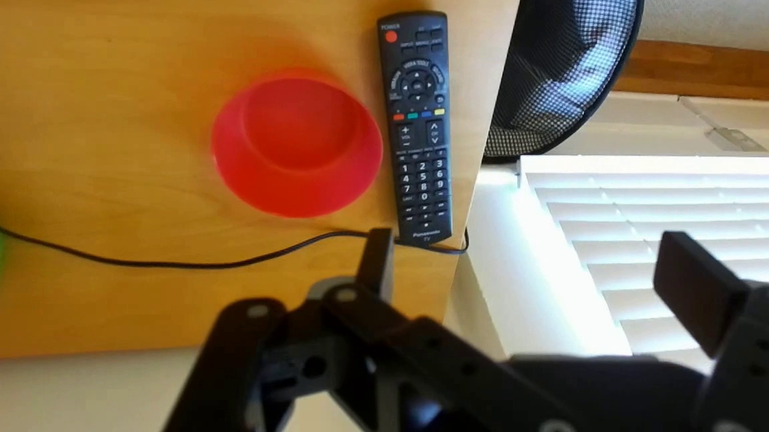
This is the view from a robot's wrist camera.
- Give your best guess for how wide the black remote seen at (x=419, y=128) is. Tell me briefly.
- Just about 0.048 meters.
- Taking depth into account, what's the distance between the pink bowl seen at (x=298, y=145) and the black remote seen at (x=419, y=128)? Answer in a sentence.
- I get 0.101 meters.
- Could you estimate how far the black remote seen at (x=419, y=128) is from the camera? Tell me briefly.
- Around 0.386 meters.
